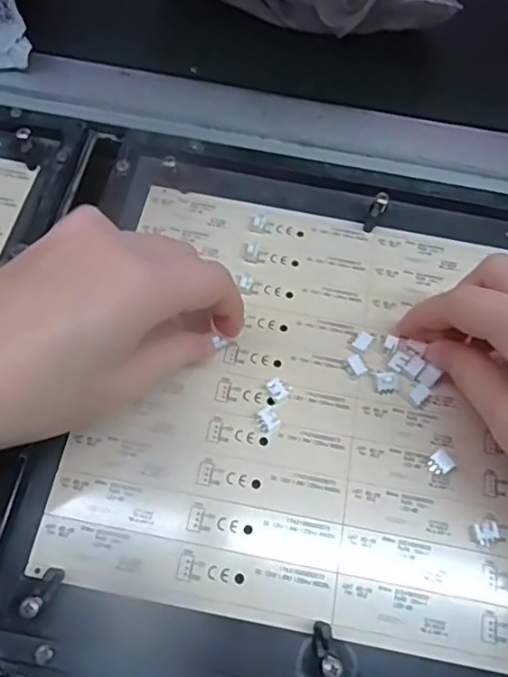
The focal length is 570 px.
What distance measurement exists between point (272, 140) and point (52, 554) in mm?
250

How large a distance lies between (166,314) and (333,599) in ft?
0.46

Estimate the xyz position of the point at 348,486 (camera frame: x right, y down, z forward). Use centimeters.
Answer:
(4.3, 6.8, 26.1)

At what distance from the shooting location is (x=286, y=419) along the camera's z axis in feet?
0.89

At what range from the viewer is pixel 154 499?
0.25m

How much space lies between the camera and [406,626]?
0.24 m

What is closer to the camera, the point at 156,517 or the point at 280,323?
the point at 156,517

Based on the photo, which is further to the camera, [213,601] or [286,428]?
[286,428]

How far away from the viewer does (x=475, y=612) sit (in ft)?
0.80

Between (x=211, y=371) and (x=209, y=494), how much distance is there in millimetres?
59

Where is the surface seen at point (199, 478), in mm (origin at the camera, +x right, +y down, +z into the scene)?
(-25, 64, 258)

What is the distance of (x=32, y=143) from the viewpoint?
32.1 cm

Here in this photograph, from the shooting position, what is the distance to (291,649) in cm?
23.3

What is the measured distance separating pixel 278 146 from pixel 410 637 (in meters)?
0.26

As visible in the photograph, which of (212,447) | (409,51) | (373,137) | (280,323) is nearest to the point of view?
(212,447)

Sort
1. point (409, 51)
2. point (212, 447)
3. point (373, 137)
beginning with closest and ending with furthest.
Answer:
point (212, 447) → point (373, 137) → point (409, 51)

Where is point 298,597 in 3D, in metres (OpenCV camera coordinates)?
(0.019, 0.110, 0.241)

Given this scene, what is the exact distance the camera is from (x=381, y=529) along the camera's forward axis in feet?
0.83

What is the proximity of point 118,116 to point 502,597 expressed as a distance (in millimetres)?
318

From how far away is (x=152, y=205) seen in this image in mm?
318

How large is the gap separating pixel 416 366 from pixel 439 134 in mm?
153

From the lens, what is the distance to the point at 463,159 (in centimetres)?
33.4

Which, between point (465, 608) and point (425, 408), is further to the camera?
point (425, 408)
